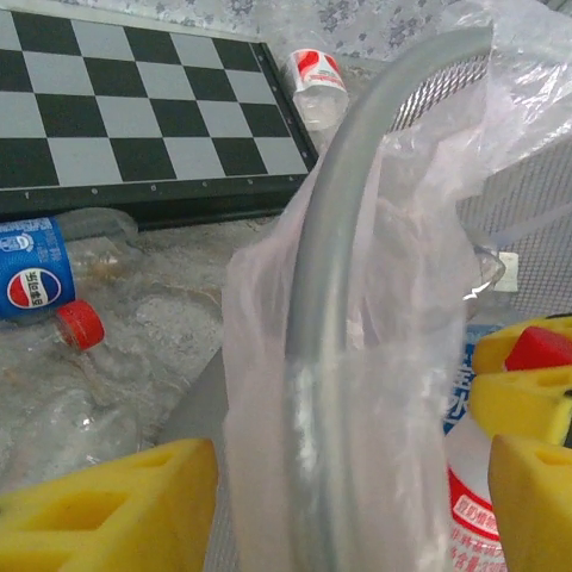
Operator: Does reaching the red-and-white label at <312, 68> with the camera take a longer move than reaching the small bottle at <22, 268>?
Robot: yes
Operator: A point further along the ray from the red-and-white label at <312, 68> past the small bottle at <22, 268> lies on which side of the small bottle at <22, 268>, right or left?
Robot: left
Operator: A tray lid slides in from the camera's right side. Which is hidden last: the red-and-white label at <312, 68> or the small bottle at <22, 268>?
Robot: the small bottle
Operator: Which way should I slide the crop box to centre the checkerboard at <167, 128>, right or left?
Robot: left
